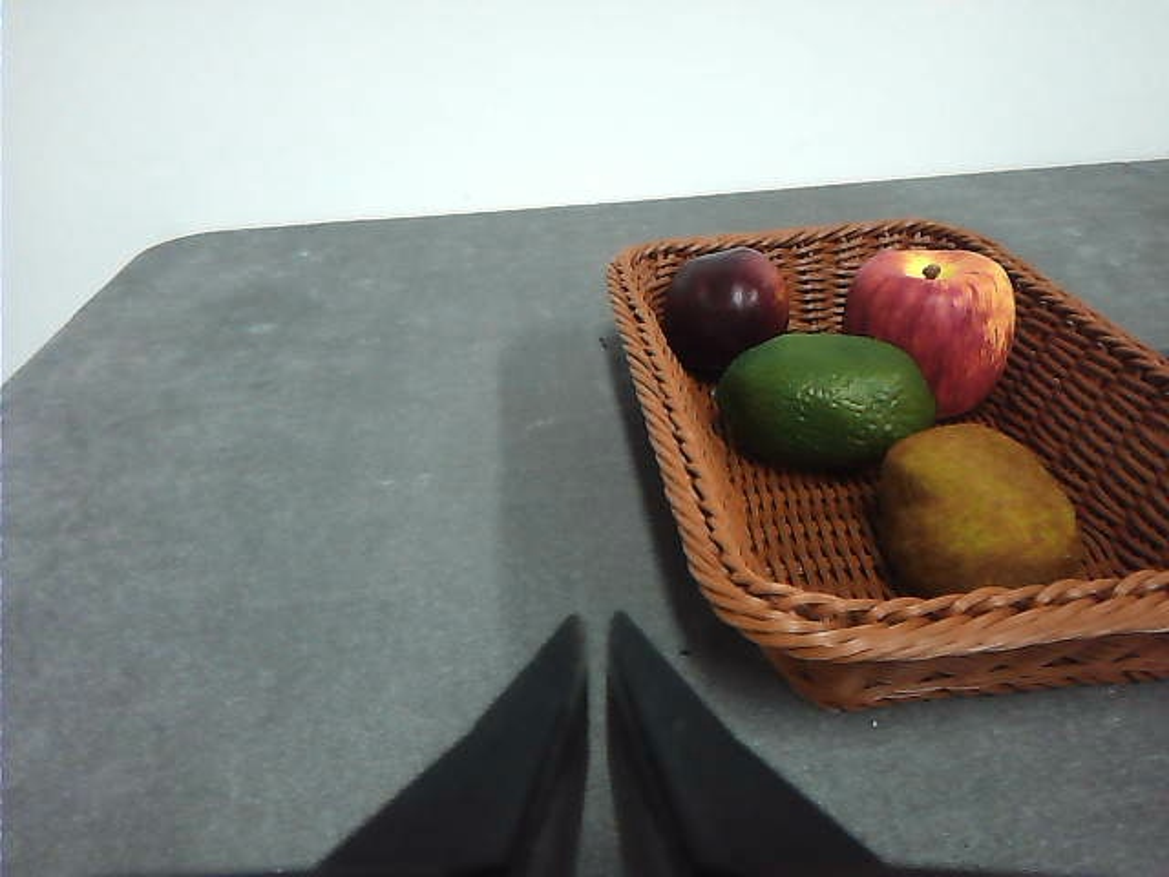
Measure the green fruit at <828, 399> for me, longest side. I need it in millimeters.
Around 85 mm
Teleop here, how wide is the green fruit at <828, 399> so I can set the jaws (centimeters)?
Around 5.6 cm
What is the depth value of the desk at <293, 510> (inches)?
Around 14.0 in
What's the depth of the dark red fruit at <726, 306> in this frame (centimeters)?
Around 38.6 cm
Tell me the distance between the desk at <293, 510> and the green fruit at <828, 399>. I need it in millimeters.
Around 226 mm
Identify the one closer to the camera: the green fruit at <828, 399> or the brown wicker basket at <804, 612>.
The brown wicker basket
